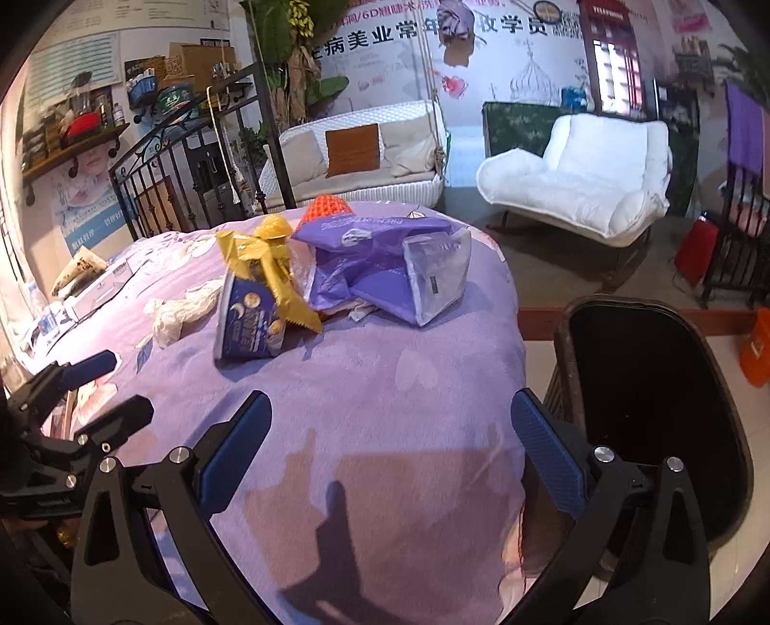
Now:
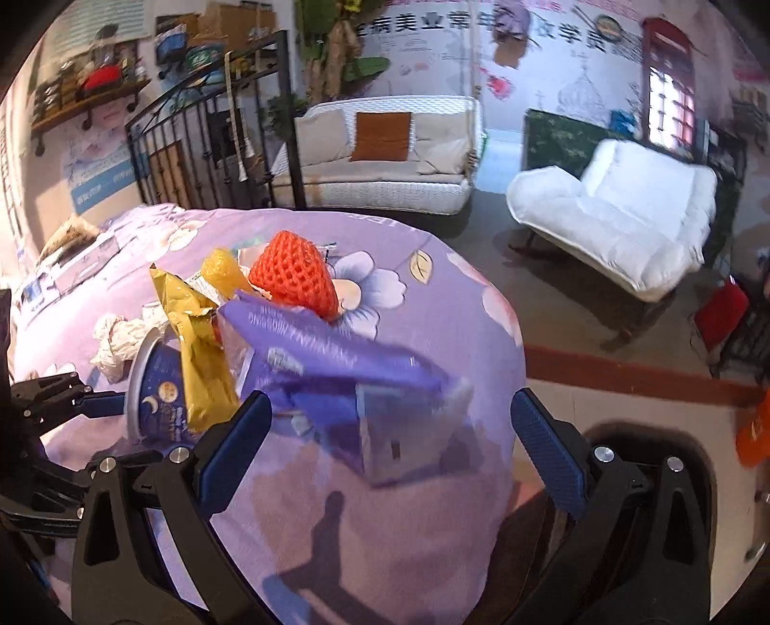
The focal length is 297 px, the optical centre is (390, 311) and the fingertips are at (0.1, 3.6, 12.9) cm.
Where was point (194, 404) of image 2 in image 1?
[280, 295]
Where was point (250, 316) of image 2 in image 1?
[324, 225]
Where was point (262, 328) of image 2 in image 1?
[334, 228]
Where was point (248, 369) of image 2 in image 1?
[313, 280]
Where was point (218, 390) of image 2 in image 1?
[293, 291]
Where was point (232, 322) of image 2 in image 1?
[305, 238]
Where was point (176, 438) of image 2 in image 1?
[256, 342]
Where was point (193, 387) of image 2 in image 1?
[277, 286]
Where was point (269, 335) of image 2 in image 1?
[341, 229]
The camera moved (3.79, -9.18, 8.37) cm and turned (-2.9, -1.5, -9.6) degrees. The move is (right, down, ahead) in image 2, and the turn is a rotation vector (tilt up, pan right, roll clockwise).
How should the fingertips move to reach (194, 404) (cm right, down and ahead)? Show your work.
Same point in image 1: (280, 295)
Lens distortion: too large to triangulate
Depth by eye ~ 13.9 cm
Right of the camera ~ -11.5 cm
Down from the camera ~ 5.4 cm
Offset = (right, down, depth) - fingertips = (-11.5, 5.4, 13.9) - (0.1, 3.6, 12.9) = (-11.6, 1.8, 1.0) cm
Between the fingers? no
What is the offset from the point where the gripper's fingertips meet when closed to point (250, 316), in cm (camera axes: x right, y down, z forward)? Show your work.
Same point in image 1: (324, 225)
Lens distortion: small
Without the rotation = (324, 225) rotated by (2.9, 1.5, 9.6) degrees = (348, 200)
Disparity in y = 200 - 316 = -116 px
Pixels from centre = 200 - 311 = -111 px
Depth = (focal length * move down - pixels from centre * move ahead) / disparity = (297 * (-9.18) - (-111) * 8.37) / (-116) = (-2726.46 - (-929.07)) / (-116) = -1797.39 / (-116) = 15.5 cm
Right of the camera ~ -7.9 cm
Down from the camera ~ 0.3 cm
Offset = (right, down, depth) - fingertips = (-7.9, 0.3, 15.5) - (0.1, 3.6, 12.9) = (-8.0, -3.3, 2.6) cm
Between the fingers? no
